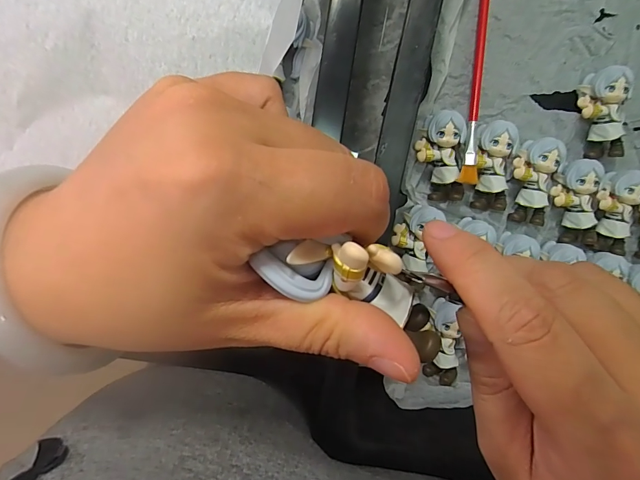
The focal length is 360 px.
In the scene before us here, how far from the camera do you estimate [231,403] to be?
7.15 inches

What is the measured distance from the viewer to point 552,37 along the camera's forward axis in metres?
0.26

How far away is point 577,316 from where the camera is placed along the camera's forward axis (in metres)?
0.09

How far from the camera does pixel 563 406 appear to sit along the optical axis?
0.255 feet

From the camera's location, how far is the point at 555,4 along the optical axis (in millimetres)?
253

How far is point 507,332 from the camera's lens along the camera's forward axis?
8.5 cm

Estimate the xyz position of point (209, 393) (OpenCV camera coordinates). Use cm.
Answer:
(-5.3, 7.5, 18.2)

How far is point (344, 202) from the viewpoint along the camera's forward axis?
80 mm

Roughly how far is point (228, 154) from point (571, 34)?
307mm

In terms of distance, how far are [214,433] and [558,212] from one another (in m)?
0.28

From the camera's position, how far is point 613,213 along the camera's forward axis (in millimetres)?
257

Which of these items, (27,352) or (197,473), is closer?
(27,352)

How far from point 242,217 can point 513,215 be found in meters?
0.25

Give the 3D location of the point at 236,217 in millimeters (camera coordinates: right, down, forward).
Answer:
(-17, -5, 76)

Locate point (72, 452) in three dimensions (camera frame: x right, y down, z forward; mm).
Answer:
(-100, 87, 158)

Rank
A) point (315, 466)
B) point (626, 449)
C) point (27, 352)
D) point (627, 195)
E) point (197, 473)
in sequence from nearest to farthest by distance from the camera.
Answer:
point (626, 449) → point (27, 352) → point (197, 473) → point (315, 466) → point (627, 195)

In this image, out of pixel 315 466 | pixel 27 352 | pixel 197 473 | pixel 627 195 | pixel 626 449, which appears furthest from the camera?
pixel 627 195

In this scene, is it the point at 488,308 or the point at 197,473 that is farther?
the point at 197,473

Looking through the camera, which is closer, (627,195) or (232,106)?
(232,106)

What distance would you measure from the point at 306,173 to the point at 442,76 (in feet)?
0.73

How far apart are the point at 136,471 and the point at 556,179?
1.026ft

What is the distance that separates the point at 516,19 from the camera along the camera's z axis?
257mm

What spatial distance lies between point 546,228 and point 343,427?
213 millimetres
